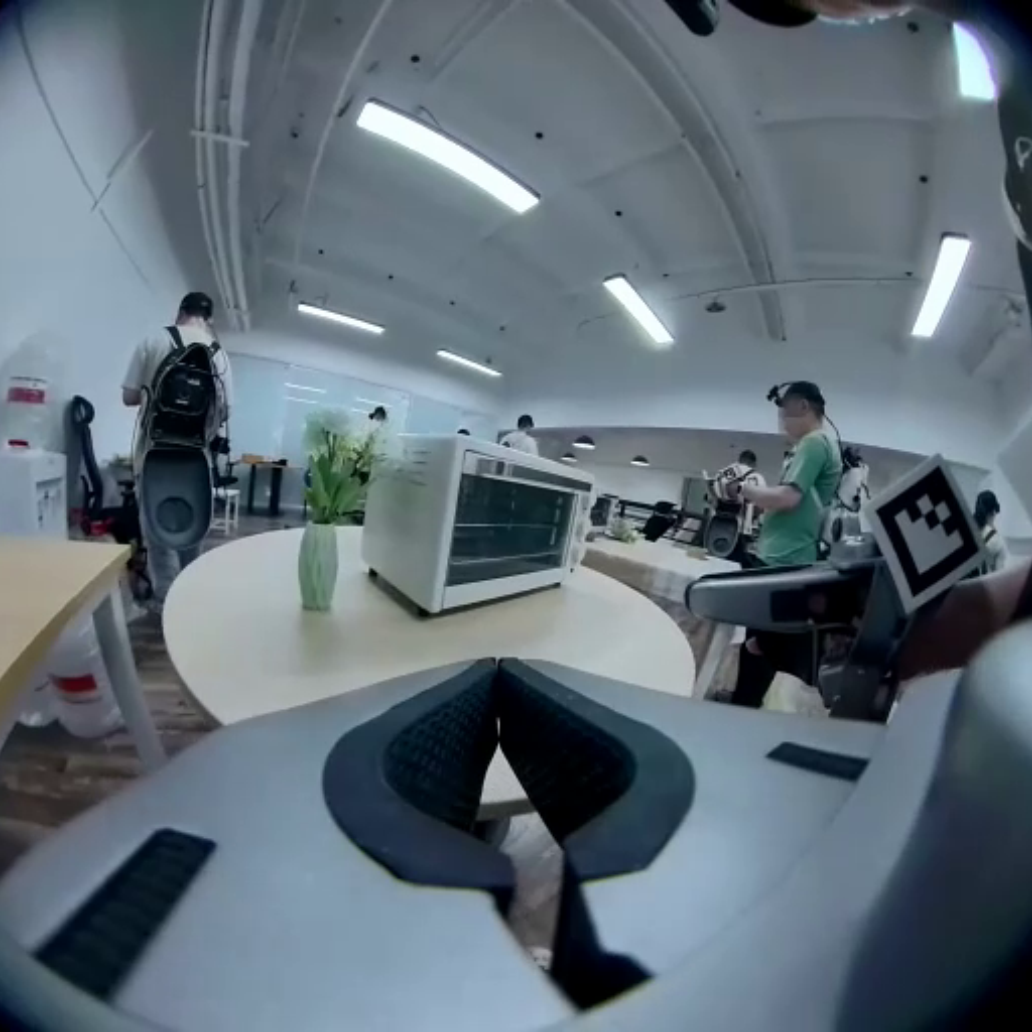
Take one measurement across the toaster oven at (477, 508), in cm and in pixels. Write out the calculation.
True span: about 26.2 cm
Edges: (456, 609), (492, 444)
Span in pixels = sqrt((492 - 456)^2 + (609 - 444)^2) = 169 px
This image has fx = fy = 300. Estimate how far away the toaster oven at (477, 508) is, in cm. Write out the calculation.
Depth = focal length * true span / span in pixels = 300 * 26.2 / 169 = 46.5 cm
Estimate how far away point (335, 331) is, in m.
4.350
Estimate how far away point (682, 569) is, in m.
1.143
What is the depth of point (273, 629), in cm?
33.3
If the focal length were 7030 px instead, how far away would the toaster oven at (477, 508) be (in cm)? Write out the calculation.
Depth = focal length * true span / span in pixels = 7030 * 26.2 / 169 = 1089.9 cm
